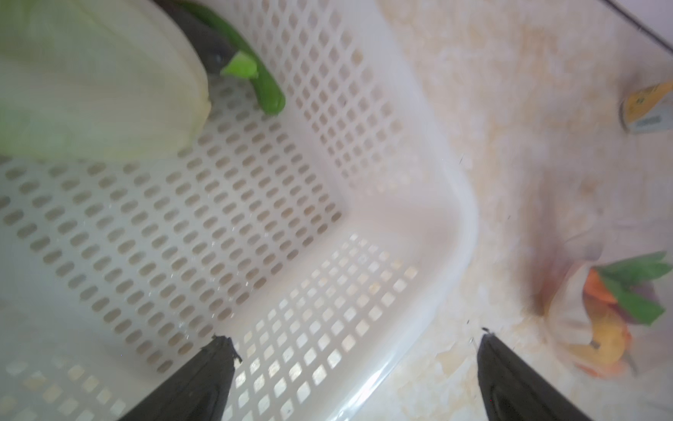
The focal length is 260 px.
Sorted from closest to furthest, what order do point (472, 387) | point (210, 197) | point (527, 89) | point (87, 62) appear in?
point (87, 62), point (210, 197), point (472, 387), point (527, 89)

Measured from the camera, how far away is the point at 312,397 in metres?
0.133

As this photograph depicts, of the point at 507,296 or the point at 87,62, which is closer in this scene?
the point at 87,62

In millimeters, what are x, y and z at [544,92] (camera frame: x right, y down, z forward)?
(275, -146, 318)

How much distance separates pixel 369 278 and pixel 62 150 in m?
0.172

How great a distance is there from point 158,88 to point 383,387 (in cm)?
28.1

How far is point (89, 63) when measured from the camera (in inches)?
4.70

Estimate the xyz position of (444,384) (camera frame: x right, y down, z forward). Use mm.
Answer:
(117, 175, 272)

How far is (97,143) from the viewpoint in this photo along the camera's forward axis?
0.448ft

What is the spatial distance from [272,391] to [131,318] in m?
0.115

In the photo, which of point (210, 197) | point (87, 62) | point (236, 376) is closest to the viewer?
point (87, 62)

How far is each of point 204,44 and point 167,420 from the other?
7.16 inches

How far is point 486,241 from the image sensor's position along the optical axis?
0.287 m

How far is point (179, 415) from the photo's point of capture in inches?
2.83

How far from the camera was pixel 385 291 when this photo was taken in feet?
0.513

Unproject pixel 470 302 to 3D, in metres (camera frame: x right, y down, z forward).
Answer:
(0.151, 0.096, 0.281)

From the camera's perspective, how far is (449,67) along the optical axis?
0.270 metres

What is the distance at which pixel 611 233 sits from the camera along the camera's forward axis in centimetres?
36.6

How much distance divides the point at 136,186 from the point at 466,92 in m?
0.316

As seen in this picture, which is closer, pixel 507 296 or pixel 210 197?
pixel 210 197

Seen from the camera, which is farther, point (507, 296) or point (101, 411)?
point (507, 296)

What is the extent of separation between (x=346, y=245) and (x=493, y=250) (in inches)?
7.62

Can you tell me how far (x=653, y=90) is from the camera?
1.096 feet
